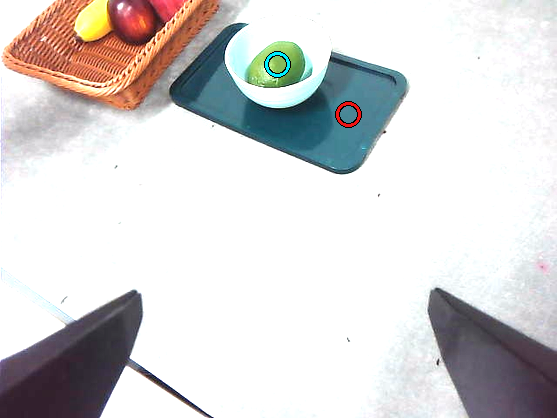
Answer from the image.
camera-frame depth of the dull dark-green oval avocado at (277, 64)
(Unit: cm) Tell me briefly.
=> It's roughly 44.1 centimetres from the lens.
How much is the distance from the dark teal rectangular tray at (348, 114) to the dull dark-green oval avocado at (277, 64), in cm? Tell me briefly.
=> 10.0 centimetres
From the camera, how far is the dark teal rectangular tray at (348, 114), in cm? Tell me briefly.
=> That's 46.1 centimetres.
